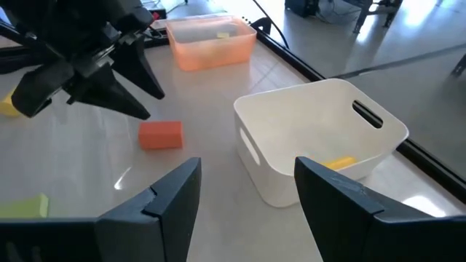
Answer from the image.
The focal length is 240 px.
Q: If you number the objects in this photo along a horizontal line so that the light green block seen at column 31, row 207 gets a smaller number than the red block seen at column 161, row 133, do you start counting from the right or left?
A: left
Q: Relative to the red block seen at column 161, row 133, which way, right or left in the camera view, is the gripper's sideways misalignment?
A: right
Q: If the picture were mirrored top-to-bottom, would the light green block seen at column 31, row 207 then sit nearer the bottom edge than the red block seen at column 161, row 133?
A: no
